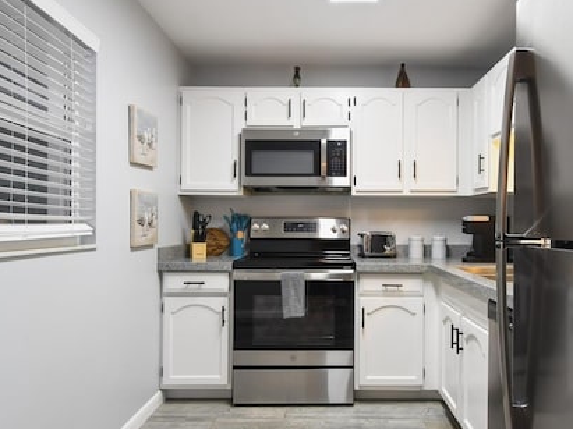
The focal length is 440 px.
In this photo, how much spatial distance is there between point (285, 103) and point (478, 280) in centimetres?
191

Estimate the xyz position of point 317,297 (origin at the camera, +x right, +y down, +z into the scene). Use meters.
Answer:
(0.21, 0.54, 2.87)

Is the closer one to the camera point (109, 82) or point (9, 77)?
point (9, 77)

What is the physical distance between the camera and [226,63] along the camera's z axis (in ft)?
11.6

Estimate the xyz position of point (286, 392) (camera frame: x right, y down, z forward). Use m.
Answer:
(0.01, 1.14, 2.86)

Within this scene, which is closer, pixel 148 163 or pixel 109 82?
pixel 109 82

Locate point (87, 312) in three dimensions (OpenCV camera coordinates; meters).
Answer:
(-0.85, 0.42, 2.02)

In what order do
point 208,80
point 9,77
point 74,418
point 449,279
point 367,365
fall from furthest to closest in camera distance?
point 208,80
point 367,365
point 449,279
point 74,418
point 9,77

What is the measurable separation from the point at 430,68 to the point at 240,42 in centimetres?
150

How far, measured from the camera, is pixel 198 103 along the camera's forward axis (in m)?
3.27

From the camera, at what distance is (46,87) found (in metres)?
1.79

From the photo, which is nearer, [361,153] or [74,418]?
[74,418]

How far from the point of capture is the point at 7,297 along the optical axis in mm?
1549

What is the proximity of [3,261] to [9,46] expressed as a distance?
0.71 m

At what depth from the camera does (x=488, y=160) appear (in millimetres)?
2650

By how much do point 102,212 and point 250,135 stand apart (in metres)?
1.32

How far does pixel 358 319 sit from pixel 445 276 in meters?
0.69

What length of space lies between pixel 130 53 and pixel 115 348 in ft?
5.06

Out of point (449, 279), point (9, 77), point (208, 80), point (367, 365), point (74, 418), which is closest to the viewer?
point (9, 77)

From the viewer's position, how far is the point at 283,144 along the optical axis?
3139 millimetres

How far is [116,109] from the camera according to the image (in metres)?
2.30

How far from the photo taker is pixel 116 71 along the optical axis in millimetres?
2306

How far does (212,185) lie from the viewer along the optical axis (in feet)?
10.7
